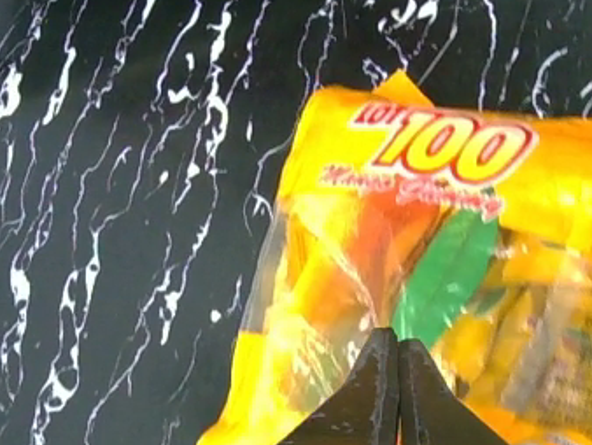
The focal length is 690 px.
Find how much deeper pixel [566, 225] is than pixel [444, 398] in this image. 3.1 in
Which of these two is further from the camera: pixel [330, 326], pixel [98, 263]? pixel [98, 263]
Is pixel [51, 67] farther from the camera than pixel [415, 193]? yes
